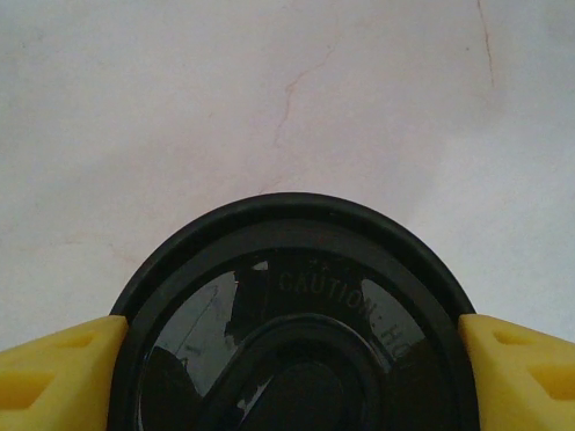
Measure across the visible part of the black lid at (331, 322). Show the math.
True size ≈ 6.4 cm
Edges: (129, 322), (456, 322)
Size in pixels = 456 - 129 = 327 px
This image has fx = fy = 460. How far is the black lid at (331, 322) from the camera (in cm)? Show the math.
Depth = focal length × true size / size in pixels = 460 × 6.4 / 327 = 9.0 cm
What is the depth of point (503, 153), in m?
0.221
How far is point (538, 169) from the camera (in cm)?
22.1
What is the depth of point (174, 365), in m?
0.086
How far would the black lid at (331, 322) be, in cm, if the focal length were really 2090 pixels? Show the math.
Depth = focal length × true size / size in pixels = 2090 × 6.4 / 327 = 40.9 cm
